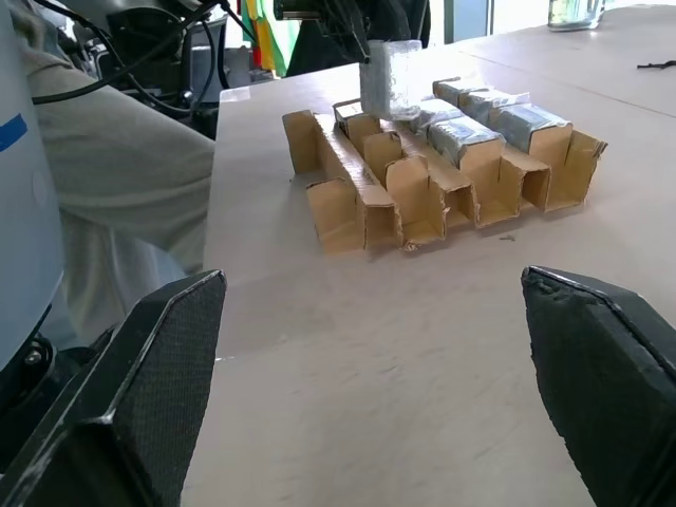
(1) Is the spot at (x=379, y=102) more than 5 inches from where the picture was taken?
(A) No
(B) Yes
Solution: B
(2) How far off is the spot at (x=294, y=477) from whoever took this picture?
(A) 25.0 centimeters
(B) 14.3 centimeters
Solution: B
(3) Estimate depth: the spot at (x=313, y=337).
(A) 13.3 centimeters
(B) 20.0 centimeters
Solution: B
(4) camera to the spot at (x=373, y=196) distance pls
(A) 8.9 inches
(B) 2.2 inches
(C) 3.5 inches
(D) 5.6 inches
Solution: A
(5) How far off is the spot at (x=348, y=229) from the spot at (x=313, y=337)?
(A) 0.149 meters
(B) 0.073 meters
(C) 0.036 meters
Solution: B
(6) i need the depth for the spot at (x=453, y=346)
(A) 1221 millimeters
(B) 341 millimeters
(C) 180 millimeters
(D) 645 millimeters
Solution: C
